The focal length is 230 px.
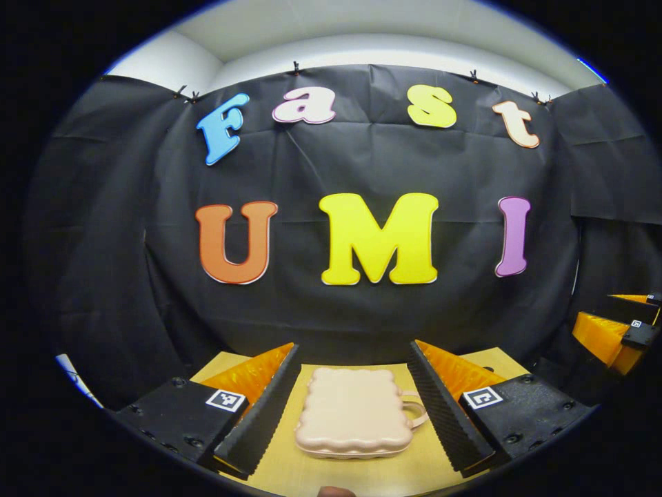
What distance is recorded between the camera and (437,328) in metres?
0.603

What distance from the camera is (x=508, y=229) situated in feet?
1.747

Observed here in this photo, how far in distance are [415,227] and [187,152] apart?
93.2 centimetres

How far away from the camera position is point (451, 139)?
558 millimetres

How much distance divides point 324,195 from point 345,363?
61.3 cm

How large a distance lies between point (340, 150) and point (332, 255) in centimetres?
35.7

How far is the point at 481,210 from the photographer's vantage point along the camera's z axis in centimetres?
54.8

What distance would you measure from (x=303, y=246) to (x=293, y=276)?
0.103 meters

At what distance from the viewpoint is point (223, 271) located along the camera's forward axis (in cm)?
65.3

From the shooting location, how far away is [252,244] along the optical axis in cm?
64.0

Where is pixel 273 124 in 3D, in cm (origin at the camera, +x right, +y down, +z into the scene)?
(-21.5, -48.3, 63.0)

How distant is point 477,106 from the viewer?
53.0 cm

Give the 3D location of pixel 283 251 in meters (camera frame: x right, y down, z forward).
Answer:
(-0.139, 0.010, 0.630)

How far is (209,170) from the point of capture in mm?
663

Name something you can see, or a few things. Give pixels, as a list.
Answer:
- closed pink suitcase (352, 421)
